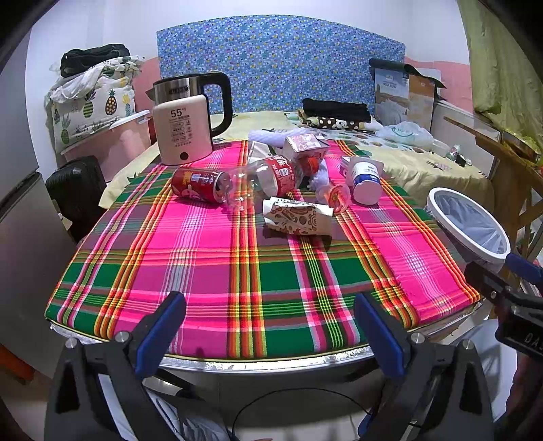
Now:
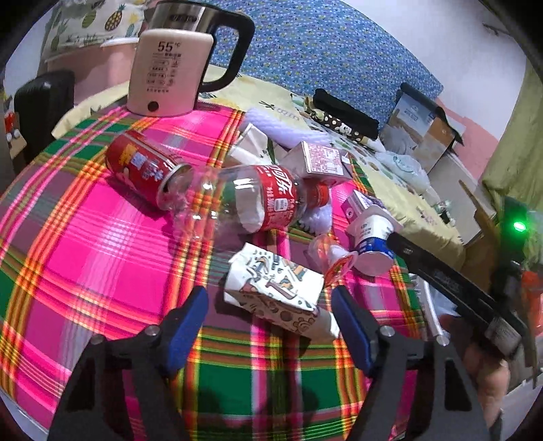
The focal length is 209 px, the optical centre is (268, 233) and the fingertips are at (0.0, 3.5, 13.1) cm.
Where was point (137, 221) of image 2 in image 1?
[204, 212]
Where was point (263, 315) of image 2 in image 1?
[292, 229]
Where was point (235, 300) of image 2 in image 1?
[271, 221]
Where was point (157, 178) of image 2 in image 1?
[211, 182]
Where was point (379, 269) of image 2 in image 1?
[375, 196]
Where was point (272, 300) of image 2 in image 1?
[290, 211]
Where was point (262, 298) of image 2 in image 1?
[284, 213]
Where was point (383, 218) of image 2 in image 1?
[365, 162]
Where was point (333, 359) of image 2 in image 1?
[352, 251]
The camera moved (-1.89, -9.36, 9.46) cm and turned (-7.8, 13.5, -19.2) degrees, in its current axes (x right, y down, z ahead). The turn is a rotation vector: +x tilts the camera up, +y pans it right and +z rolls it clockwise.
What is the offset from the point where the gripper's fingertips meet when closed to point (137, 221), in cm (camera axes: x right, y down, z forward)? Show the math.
Match in image 1: (204, 212)
Lens distortion: noticeable, but triangulation still works here
Corrected for the turn = (204, 212) rotated by (7.8, -13.5, 19.2) degrees = (160, 147)
Shift in y = 147 - 221 = -74 px
Pixels from centre = 147 - 233 = -86 px
Depth = (focal length · move down - pixels from centre · move ahead) / shift = (209 · (-9.36) - (-86) · 9.46) / (-74) = (-1956.24 - (-813.56)) / (-74) = -1142.68 / (-74) = 15.4 cm
Right of the camera ≈ -11.2 cm
Down from the camera ≈ -1.0 cm
From the fingertips = (right, down, depth) - fingertips = (-11.2, -1.0, 15.4) - (0.0, 3.5, 13.1) = (-11.2, -4.5, 2.3) cm
Is that point where the fingertips would close? no
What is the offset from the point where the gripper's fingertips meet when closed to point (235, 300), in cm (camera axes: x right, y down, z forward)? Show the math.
Match in image 1: (271, 221)
Lens distortion: small
Corrected for the turn = (271, 221) rotated by (7.8, -13.5, 19.2) degrees = (230, 185)
Shift in y = 185 - 300 = -115 px
Pixels from centre = 185 - 233 = -48 px
Depth = (focal length · move down - pixels from centre · move ahead) / shift = (209 · (-9.36) - (-48) · 9.46) / (-115) = (-1956.24 - (-454.08)) / (-115) = -1502.16 / (-115) = 13.1 cm
Right of the camera ≈ -2.2 cm
Down from the camera ≈ 4.4 cm
From the fingertips = (right, down, depth) - fingertips = (-2.2, 4.4, 13.1) - (0.0, 3.5, 13.1) = (-2.2, 0.9, 0.0) cm
Is that point where the fingertips would close? maybe
